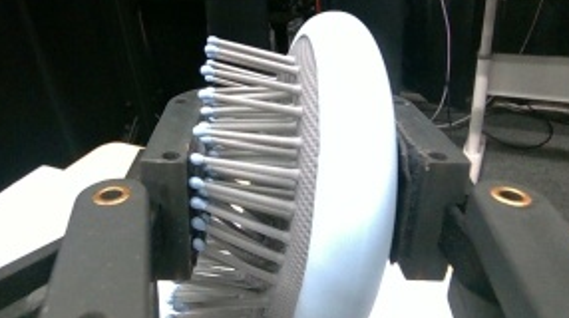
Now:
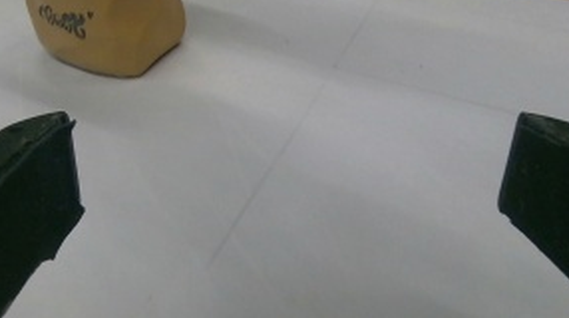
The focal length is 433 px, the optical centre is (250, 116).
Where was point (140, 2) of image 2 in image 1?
out of view
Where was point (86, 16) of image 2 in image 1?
out of view
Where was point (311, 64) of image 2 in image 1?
out of view
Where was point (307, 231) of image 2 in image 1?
out of view
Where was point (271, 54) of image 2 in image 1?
out of view
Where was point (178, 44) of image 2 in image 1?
out of view
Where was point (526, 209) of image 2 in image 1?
on the gripper
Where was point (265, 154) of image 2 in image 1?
out of view
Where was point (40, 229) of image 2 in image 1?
on the gripper
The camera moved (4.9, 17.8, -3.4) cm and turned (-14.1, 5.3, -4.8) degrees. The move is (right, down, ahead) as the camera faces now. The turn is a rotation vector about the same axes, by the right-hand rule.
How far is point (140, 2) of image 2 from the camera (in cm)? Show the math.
Match in image 1: out of view, so can't triangulate
Depth by eye ~ 21.1 cm
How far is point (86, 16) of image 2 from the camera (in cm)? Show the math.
Match in image 1: out of view, so can't triangulate
Depth by eye ~ 20.9 cm
